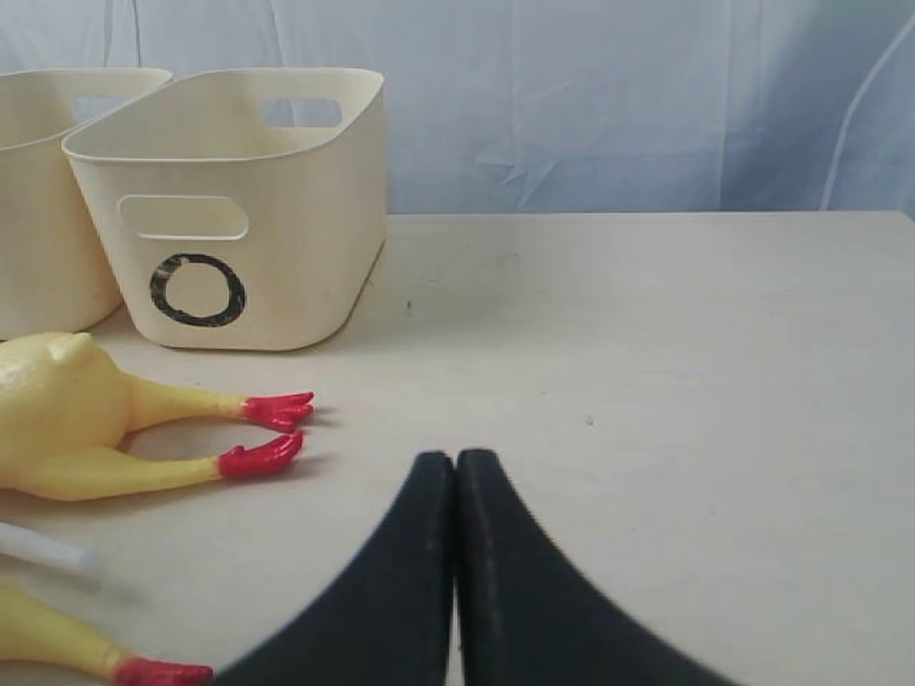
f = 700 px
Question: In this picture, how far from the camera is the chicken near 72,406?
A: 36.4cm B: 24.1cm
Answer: A

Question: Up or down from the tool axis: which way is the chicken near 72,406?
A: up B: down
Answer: B

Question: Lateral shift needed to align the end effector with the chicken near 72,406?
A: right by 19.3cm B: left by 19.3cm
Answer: B

